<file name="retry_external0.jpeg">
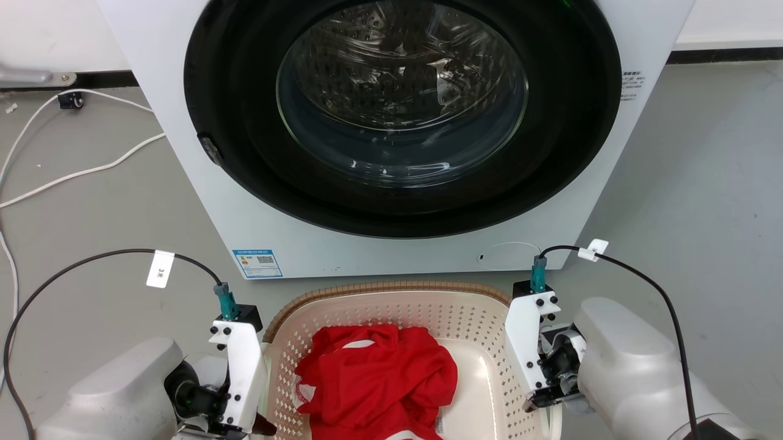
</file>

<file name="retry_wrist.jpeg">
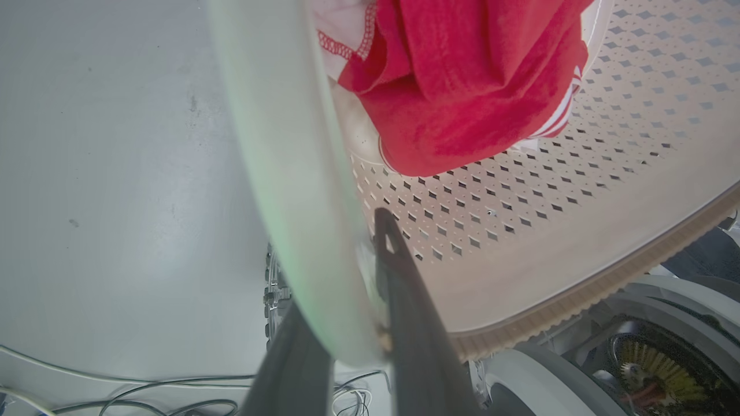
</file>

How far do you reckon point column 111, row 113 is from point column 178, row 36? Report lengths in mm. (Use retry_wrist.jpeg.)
133
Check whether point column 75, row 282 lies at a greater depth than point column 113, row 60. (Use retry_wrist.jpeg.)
yes
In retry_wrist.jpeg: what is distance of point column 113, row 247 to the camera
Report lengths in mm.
422
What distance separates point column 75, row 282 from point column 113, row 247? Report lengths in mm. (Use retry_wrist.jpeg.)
96
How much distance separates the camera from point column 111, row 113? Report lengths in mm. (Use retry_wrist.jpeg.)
353
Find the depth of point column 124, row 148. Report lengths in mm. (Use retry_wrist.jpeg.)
373
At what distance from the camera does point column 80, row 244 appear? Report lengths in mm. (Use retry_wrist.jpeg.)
411
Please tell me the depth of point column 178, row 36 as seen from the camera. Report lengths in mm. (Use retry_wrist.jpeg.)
339
